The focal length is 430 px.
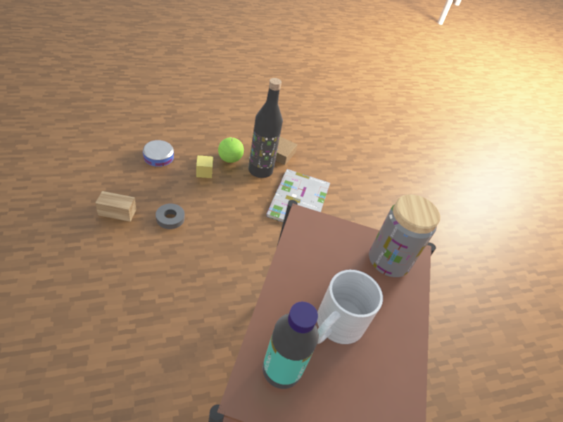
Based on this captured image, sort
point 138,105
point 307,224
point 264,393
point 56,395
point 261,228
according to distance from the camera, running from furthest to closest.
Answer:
1. point 138,105
2. point 261,228
3. point 56,395
4. point 307,224
5. point 264,393

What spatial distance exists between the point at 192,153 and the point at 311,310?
0.943 metres

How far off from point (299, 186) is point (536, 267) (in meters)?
0.707

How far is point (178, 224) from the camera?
1095mm

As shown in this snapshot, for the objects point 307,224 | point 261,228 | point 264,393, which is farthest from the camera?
point 261,228

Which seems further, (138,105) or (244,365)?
(138,105)

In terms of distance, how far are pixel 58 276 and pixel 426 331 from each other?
2.560 ft

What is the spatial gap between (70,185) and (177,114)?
1.412 feet

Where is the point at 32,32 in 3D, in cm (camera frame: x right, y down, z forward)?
(-93.6, -67.2, 161.5)

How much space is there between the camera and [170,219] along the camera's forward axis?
1.092 m

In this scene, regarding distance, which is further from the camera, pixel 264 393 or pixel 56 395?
pixel 56 395

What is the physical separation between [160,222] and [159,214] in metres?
0.025

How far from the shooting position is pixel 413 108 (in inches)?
66.30

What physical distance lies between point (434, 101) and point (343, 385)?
1.475m

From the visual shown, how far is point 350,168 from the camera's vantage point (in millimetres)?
1375

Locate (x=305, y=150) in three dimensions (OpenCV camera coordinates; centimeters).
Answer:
(7.7, -19.5, 139.8)

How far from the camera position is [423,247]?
62.7 cm

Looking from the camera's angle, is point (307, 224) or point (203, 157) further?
point (203, 157)

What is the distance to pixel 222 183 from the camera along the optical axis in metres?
1.236

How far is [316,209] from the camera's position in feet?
3.971

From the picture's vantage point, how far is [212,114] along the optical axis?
1448 mm

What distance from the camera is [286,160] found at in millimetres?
1320

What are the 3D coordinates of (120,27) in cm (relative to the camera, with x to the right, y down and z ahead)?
(-65.2, -74.6, 174.6)
